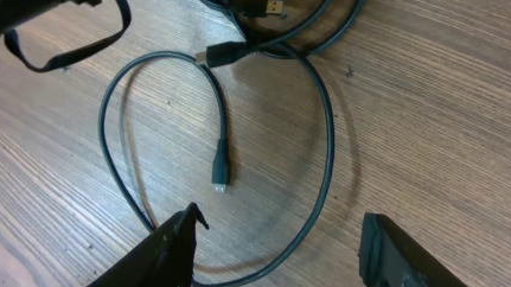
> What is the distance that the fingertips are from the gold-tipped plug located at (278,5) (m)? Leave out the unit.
0.245
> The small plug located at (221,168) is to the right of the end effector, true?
no
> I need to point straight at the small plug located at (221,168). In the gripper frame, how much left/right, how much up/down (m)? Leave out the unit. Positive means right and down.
-0.055, 0.129
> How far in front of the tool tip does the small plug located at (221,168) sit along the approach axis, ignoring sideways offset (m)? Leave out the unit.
0.203
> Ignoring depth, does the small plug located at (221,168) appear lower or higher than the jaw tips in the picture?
higher
